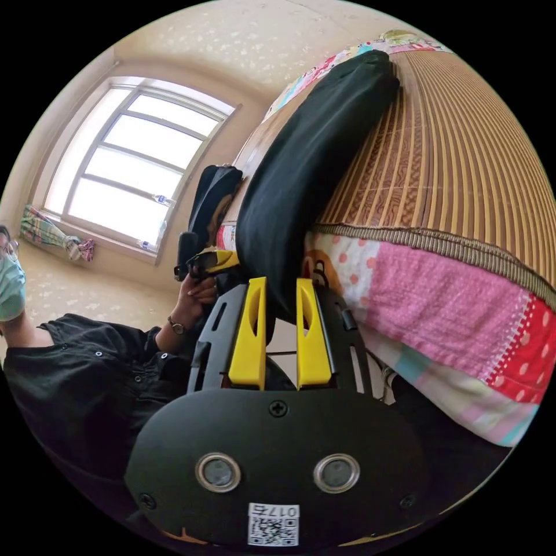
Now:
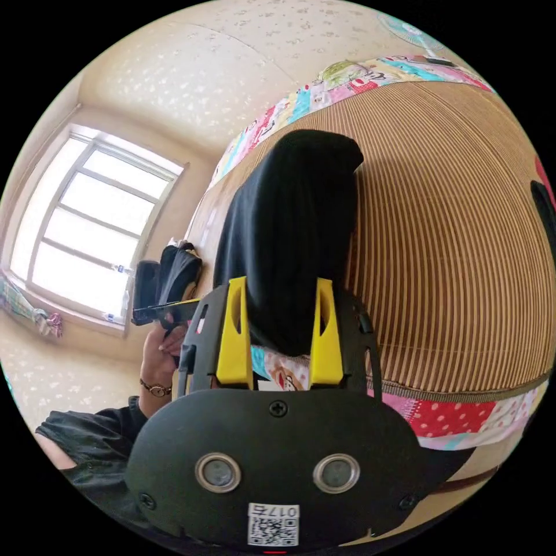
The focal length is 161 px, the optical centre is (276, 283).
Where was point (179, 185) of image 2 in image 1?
[229, 123]
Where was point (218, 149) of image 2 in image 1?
[273, 92]
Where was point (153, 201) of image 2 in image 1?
[201, 138]
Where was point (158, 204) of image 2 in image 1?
[206, 140]
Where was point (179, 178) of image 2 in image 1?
[230, 118]
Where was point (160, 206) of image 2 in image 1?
[208, 142]
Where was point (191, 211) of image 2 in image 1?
[240, 149]
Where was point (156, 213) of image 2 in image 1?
[203, 149]
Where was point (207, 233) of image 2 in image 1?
[254, 153]
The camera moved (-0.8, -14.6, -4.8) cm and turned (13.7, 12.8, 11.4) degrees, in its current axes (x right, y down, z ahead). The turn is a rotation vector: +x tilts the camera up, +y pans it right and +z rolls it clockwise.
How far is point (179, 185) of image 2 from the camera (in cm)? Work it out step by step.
In image 1: (229, 123)
Lens distortion: too large to triangulate
Depth by eye ≈ 134.3 cm
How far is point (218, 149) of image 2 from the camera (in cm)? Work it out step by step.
In image 1: (273, 92)
Lens distortion: too large to triangulate
Depth by eye ≈ 132.2 cm
